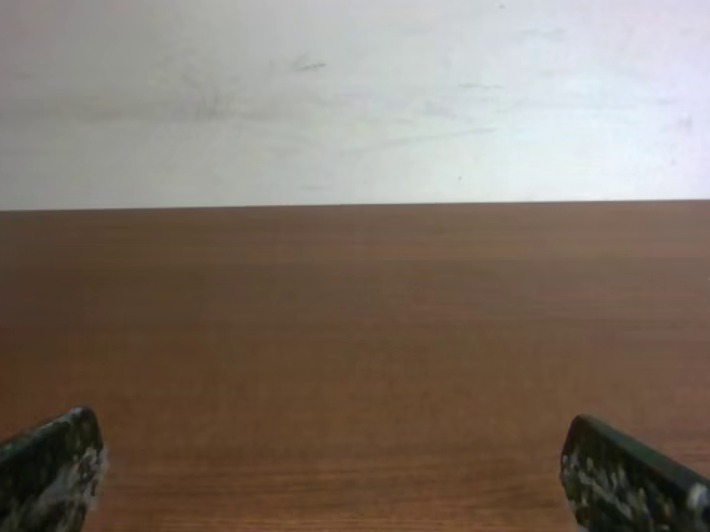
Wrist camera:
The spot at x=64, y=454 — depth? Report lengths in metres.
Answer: The spot at x=64, y=454 sits about 0.079 metres away.
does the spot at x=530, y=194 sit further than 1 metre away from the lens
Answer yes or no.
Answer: No
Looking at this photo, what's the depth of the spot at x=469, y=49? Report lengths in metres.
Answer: Somewhere near 0.540 metres.
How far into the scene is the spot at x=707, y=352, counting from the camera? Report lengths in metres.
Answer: Roughly 0.375 metres.
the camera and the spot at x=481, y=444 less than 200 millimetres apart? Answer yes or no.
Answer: No
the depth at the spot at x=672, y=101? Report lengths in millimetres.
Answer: 570 millimetres or so.
